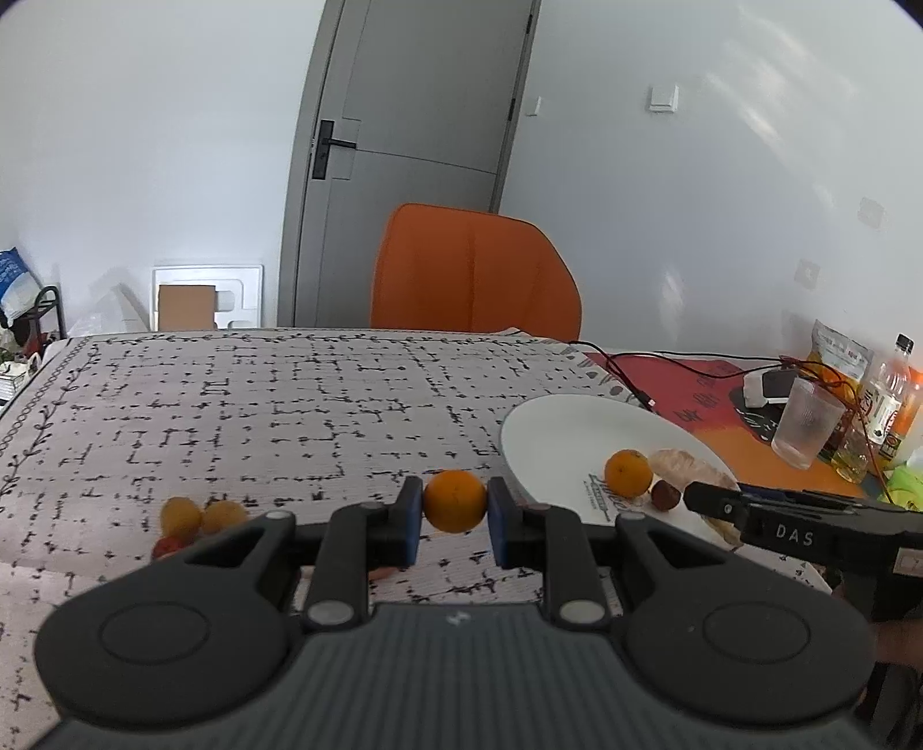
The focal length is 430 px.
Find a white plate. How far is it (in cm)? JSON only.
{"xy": [559, 441], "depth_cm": 35.0}
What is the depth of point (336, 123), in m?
1.353
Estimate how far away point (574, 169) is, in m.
1.291
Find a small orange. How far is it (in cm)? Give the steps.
Location: (453, 495)
Opposite edges: (454, 469), (454, 532)
Size in the image = 532 - 469 = 63 px
Physical size ~ 2.1 cm
Distance from the camera = focal length * physical size / size in the image = 430 * 2.1 / 63 = 14.3 cm
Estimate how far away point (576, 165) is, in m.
1.284
